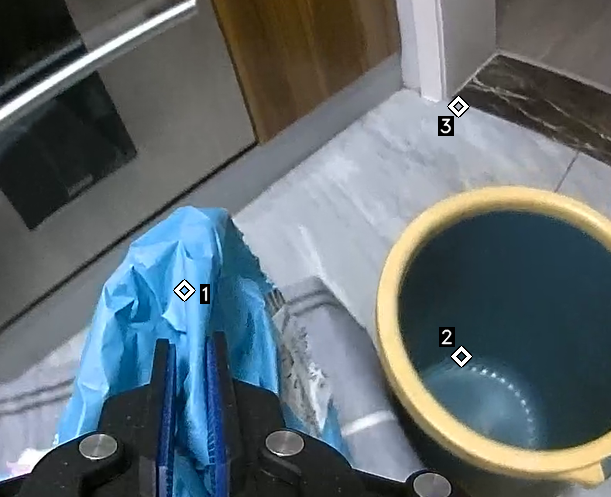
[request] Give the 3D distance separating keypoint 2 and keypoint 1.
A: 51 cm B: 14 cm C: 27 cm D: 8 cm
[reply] A
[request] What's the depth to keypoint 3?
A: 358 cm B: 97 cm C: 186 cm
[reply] B
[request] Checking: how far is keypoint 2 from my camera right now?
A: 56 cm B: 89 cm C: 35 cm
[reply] A
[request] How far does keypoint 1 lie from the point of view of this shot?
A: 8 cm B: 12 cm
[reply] B
